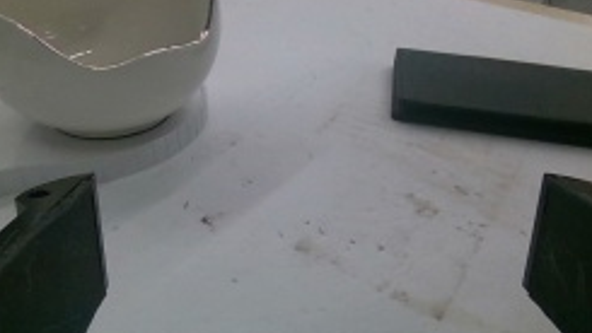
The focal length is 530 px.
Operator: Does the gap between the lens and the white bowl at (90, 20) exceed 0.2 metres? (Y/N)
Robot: Y
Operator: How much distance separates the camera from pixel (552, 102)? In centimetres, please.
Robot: 37.0 centimetres
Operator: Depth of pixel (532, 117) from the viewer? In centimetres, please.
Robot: 35.2 centimetres
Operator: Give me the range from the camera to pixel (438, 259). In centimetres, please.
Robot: 25.5 centimetres
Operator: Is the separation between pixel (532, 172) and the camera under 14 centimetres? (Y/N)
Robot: N
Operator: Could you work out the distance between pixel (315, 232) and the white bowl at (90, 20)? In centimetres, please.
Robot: 20.0 centimetres
